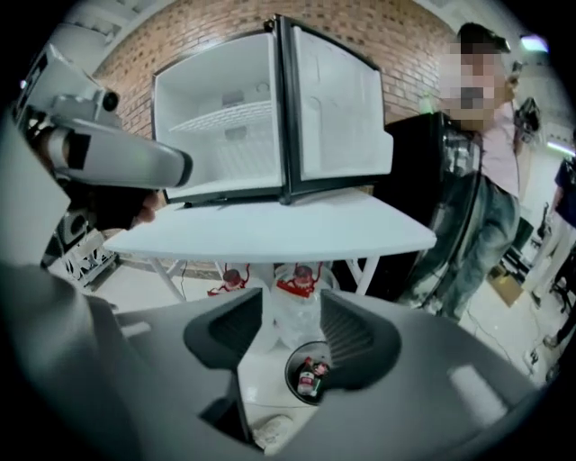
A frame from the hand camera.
Operator: I'd like the distance from the camera to the fridge at (234, 126).
[1] 0.633 metres
[2] 0.920 metres
[3] 0.435 metres
[4] 1.339 metres
Robot: 3
Operator: I'd like the distance from the camera to the table at (270, 230).
[1] 0.128 metres
[2] 0.232 metres
[3] 0.423 metres
[4] 0.770 metres
Robot: 2
Operator: I'd like the distance from the camera to the point at (255, 256).
[1] 0.047 metres
[2] 0.091 metres
[3] 0.176 metres
[4] 0.024 metres
Robot: 3
Operator: I'd like the distance from the camera to the point at (303, 338).
[1] 0.246 metres
[2] 0.440 metres
[3] 0.790 metres
[4] 1.415 metres
Robot: 2
Operator: I'd like the distance from the camera to the point at (304, 202).
[1] 0.664 metres
[2] 0.353 metres
Robot: 2
Operator: I'd like the distance from the camera to the point at (276, 157).
[1] 0.220 metres
[2] 0.315 metres
Robot: 2
